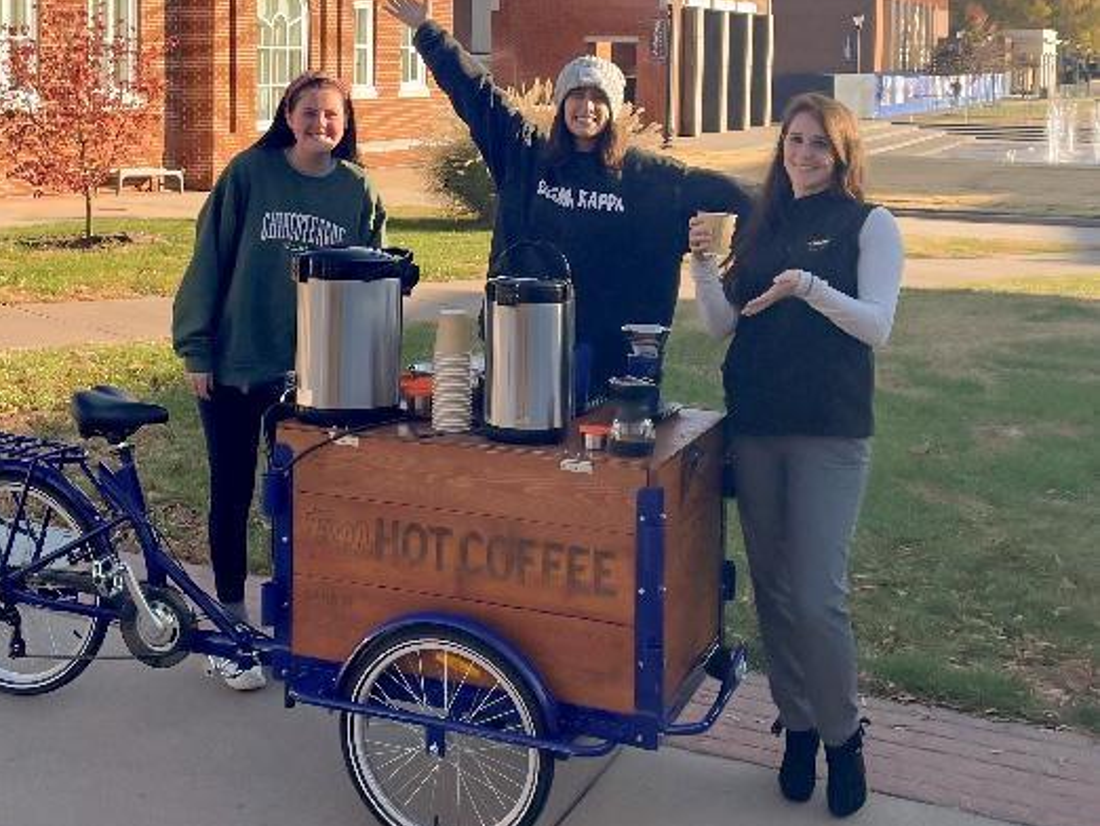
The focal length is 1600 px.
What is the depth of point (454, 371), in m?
4.06
